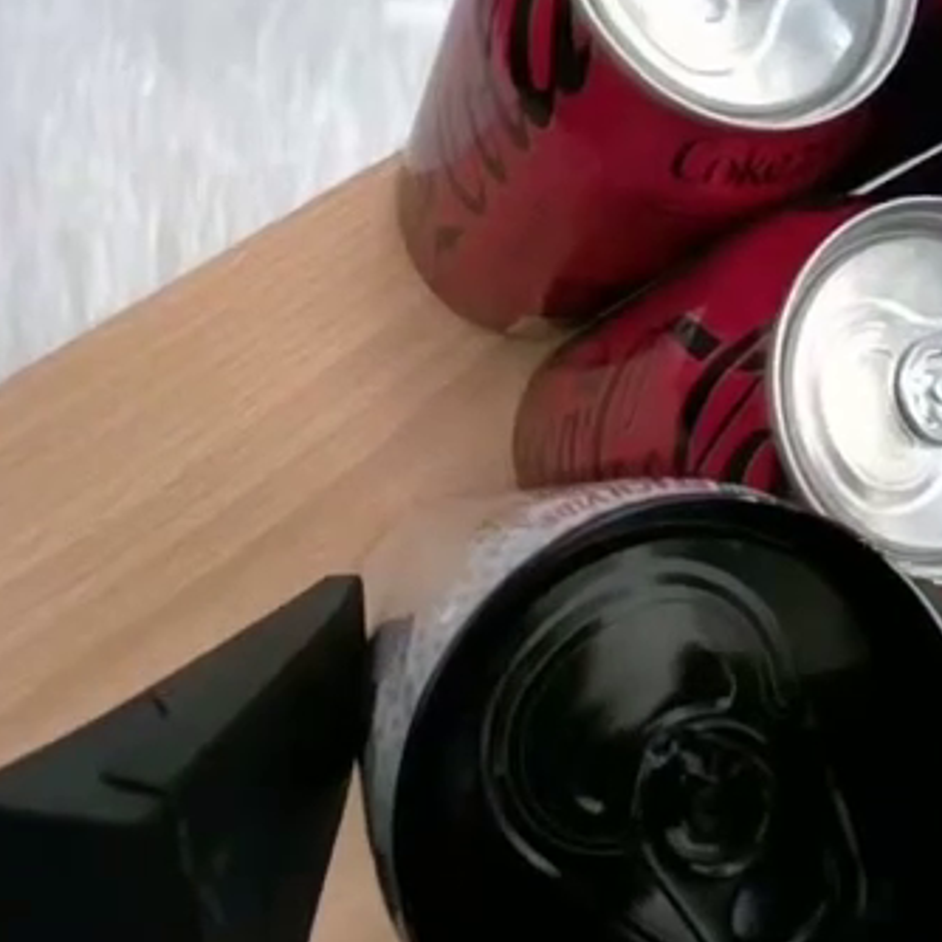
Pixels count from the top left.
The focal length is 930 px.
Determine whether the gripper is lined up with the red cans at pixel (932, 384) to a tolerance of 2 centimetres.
no

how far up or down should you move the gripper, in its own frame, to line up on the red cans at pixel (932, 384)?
up 2.3 centimetres

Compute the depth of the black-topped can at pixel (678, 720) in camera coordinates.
8.1 centimetres

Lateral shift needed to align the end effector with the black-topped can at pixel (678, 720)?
right 0.1 centimetres

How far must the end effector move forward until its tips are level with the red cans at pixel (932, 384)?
2.7 centimetres

